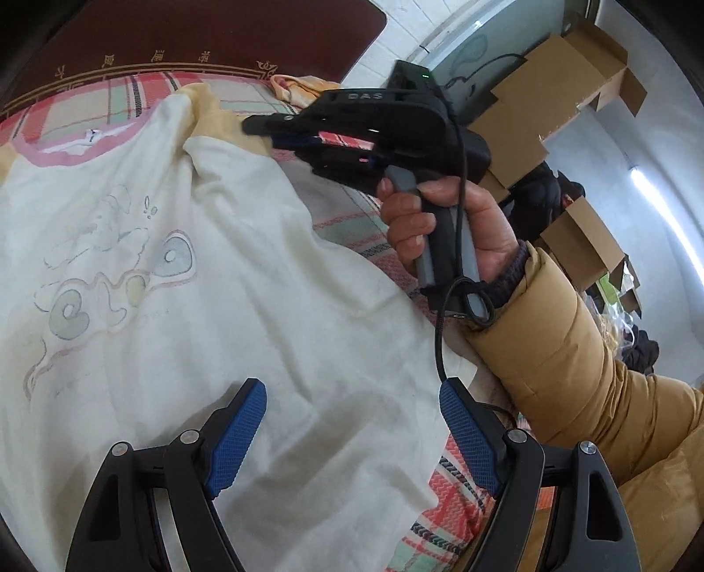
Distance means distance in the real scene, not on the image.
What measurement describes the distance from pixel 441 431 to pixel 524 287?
0.402 feet

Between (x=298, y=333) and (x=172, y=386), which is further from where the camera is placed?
(x=298, y=333)

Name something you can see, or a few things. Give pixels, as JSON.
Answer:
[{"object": "white T-shirt", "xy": [211, 281]}]

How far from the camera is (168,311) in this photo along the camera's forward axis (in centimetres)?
10.2

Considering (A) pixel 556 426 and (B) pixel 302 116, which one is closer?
(B) pixel 302 116

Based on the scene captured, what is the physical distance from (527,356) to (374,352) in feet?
0.417

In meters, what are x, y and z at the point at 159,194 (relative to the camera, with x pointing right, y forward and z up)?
(-0.117, 0.122, 0.070)

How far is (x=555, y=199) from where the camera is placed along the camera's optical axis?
117.2 cm

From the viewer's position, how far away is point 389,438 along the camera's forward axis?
0.145 m

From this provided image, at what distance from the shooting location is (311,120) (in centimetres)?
15.3

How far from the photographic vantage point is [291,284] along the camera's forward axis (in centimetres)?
16.0

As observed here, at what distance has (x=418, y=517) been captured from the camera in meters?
0.128

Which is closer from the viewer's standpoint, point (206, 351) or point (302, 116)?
point (206, 351)

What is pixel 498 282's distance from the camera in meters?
0.179

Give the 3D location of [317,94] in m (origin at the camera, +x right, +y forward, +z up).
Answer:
(-0.059, 0.339, 0.354)

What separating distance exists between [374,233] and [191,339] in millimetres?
191

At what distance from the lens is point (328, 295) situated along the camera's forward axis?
177 millimetres

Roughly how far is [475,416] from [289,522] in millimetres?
95
